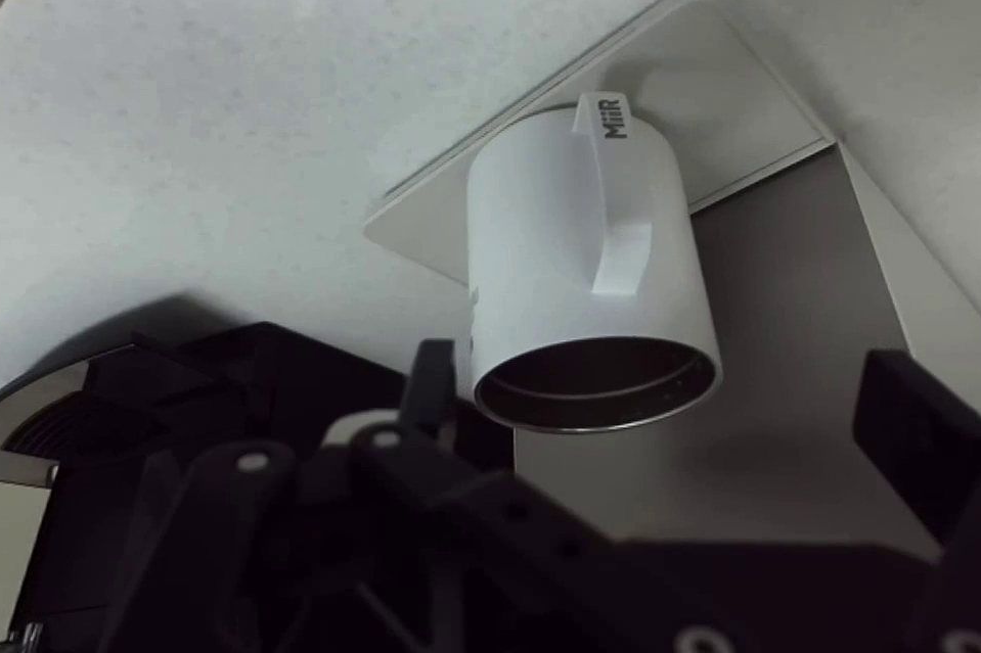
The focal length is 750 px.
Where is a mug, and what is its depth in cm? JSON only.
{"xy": [569, 213], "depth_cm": 23.8}
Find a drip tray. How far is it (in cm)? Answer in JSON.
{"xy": [730, 92], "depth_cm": 27.4}
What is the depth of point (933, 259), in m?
0.37
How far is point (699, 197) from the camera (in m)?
0.32
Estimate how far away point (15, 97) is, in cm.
29.2
